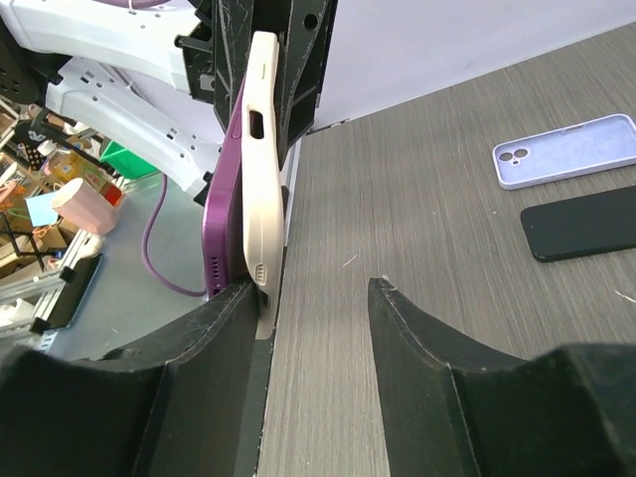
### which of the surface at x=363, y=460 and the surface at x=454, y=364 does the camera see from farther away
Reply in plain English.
The farther one is the surface at x=363, y=460.

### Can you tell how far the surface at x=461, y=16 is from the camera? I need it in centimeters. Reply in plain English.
Maybe 62 cm.

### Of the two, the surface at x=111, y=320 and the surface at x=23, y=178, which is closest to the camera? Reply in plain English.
The closer one is the surface at x=111, y=320.

